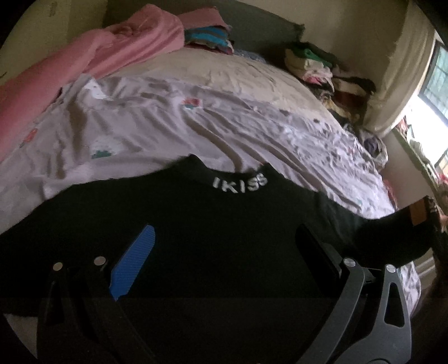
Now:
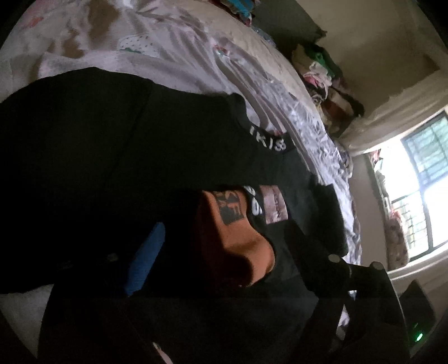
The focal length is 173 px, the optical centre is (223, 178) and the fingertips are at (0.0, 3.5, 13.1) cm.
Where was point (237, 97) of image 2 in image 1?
[191, 158]
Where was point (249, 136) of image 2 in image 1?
[216, 190]
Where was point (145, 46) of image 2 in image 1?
[111, 142]
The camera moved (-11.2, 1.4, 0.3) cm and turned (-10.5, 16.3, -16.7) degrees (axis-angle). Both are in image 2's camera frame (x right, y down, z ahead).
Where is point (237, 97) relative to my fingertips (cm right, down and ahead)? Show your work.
Same point in image 1: (191, 158)
Lens distortion: small
With the camera's turn undone = (191, 158) rotated by (10.5, -16.3, 16.7) degrees = (147, 104)
Disparity in x = 147 - 237 = -90 px
Pixels from centre = 147 - 223 = -76 px
Depth = (focal length * move right - pixels from centre * move ahead) / disparity = (173 * (-11.2) - (-76) * 0.3) / (-90) = (-1937.6 - (-22.8)) / (-90) = -1914.8 / (-90) = 21.3 cm
Right of the camera ~ 1.8 cm
Down from the camera ~ -10.8 cm
Offset = (right, down, depth) - fingertips = (1.8, -10.8, 21.3) - (0.0, 3.5, 13.1) = (1.8, -14.3, 8.2) cm
Between the fingers? no
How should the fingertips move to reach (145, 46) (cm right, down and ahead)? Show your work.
Same point in image 1: (111, 142)
Lens distortion: too large to triangulate
Depth ~ 15.6 cm
Right of the camera ~ -10.1 cm
Down from the camera ~ -17.0 cm
Offset = (right, down, depth) - fingertips = (-10.1, -17.0, 15.6) - (0.0, 3.5, 13.1) = (-10.1, -20.5, 2.5) cm
Between the fingers? no
